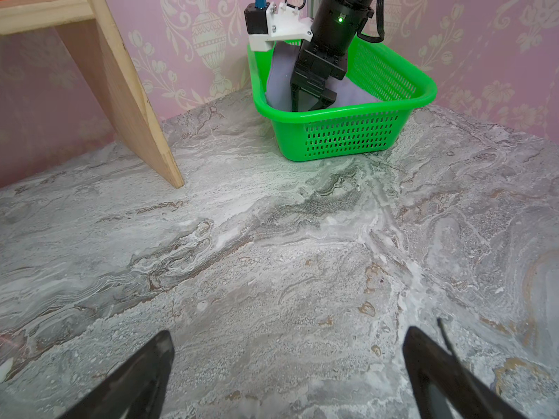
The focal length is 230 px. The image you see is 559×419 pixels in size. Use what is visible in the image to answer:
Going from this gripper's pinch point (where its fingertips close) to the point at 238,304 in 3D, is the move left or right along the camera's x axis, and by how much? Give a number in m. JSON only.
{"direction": "left", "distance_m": 0.046}

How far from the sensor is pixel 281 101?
0.37 metres

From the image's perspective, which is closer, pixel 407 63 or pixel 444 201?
pixel 444 201

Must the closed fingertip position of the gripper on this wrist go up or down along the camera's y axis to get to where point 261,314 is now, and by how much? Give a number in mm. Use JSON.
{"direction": "down", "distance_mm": 48}

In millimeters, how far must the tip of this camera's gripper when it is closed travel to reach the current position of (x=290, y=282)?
161

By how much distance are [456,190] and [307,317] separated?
27.3 centimetres

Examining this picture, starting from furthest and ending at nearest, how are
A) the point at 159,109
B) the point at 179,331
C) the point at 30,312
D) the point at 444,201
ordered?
the point at 159,109 → the point at 444,201 → the point at 30,312 → the point at 179,331

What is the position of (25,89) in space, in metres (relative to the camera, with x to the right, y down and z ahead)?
(-0.387, -0.172, 0.373)

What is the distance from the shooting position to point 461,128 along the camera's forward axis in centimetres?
42.4

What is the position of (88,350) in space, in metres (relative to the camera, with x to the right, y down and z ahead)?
(-0.176, 0.122, 0.228)

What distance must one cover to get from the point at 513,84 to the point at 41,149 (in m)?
0.87

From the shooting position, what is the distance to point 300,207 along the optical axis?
0.32m

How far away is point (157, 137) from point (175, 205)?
89 millimetres

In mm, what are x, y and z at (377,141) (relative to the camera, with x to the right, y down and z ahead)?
(155, -100, 365)

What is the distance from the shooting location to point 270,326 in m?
0.23

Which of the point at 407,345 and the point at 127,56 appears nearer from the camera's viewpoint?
the point at 407,345

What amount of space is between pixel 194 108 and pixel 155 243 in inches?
13.80

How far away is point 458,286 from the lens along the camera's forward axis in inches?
9.35

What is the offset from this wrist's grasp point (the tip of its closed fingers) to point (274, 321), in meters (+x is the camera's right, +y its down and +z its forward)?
(-0.009, 0.053, 0.134)

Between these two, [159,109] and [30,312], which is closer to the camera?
[30,312]

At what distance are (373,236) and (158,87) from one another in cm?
49.3

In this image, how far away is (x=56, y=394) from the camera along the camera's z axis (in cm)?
20.8

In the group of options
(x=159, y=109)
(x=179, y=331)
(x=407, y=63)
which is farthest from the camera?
(x=159, y=109)

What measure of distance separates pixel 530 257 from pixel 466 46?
42.9 cm

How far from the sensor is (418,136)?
0.41 m

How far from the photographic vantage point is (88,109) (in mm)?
435

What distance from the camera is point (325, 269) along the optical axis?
0.26 metres
